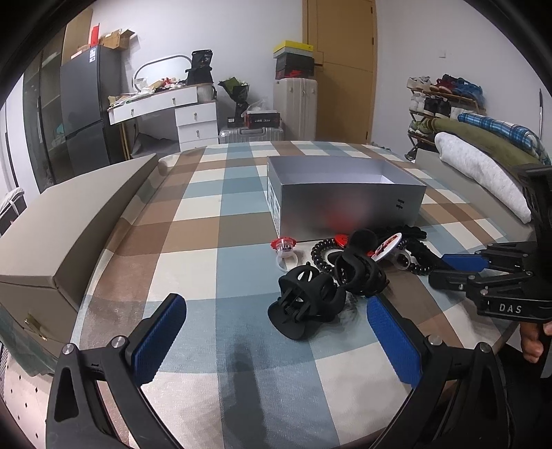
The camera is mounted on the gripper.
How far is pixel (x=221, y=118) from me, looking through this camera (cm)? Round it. About 163cm.
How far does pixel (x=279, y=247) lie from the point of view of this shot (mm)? About 191mm.
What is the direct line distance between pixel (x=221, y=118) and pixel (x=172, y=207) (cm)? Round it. About 171cm.
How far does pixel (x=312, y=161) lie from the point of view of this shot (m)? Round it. About 0.26m.
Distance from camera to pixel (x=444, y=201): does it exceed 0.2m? Yep.
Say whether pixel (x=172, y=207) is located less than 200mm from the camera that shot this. Nope.
